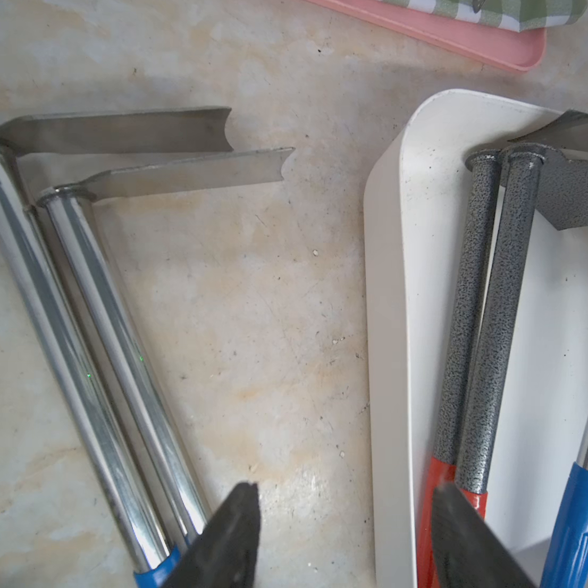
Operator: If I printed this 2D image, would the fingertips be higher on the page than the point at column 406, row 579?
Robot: yes
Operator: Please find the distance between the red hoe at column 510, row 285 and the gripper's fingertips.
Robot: 20.6 centimeters
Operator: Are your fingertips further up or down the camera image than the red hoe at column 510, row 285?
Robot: down
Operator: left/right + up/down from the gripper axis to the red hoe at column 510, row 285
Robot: right 12.6 centimeters, down 2.6 centimeters
